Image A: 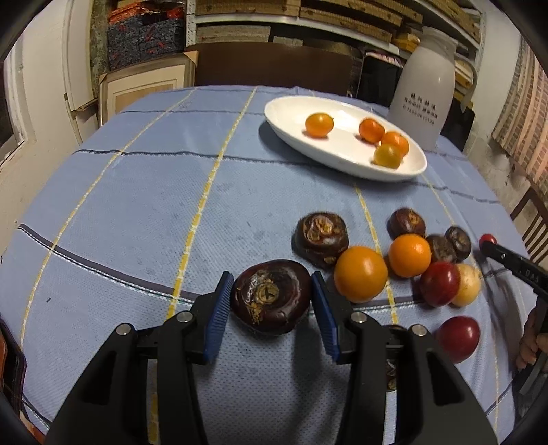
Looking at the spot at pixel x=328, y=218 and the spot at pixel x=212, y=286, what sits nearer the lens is the spot at pixel x=212, y=286.
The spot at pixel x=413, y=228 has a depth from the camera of 0.161m.
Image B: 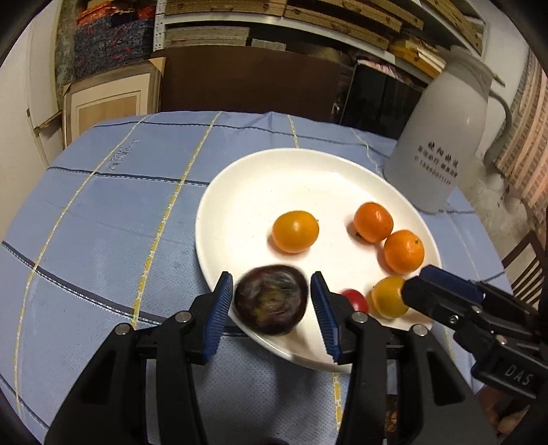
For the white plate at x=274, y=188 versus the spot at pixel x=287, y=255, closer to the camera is the spot at pixel x=287, y=255.
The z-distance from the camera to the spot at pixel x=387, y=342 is 0.065m.
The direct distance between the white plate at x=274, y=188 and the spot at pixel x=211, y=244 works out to 0.110m.
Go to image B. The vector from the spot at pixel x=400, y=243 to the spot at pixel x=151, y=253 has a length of 0.232m.
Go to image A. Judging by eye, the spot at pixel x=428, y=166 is 0.307m from the camera.
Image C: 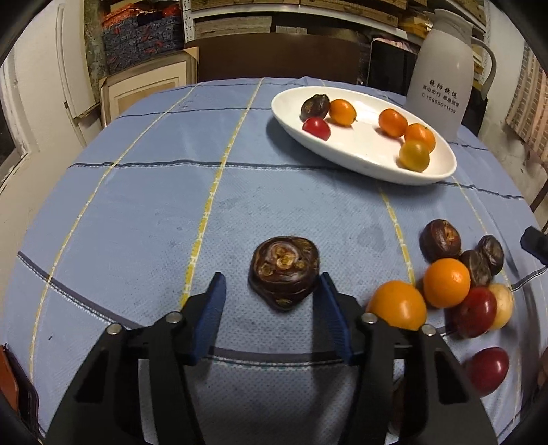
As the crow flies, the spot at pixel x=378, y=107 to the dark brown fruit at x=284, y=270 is 0.344m.
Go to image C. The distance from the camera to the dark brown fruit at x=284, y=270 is 0.109m.
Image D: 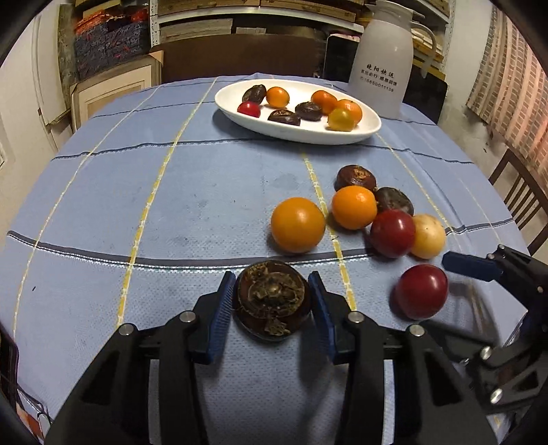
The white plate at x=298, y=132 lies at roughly 0.203m from the camera.
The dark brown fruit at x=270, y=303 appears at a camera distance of 0.097m.
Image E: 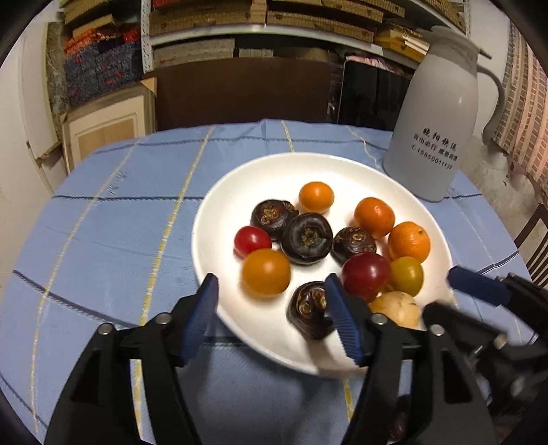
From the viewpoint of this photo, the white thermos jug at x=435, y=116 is 0.201m away.
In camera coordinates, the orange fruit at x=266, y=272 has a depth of 0.136m.
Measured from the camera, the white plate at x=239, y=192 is 0.220m away.
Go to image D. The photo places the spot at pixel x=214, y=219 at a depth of 0.163m.
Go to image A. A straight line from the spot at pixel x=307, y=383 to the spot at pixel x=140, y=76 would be 1.342m long.
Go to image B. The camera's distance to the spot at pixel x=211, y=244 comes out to 0.155m.
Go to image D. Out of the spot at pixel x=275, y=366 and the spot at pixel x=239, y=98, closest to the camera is the spot at pixel x=275, y=366.
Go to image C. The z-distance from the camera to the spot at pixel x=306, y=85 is 0.407m.
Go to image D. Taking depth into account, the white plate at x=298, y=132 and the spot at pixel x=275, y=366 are 0.207m apart.
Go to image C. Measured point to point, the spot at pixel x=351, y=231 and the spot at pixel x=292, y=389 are 0.116m apart.
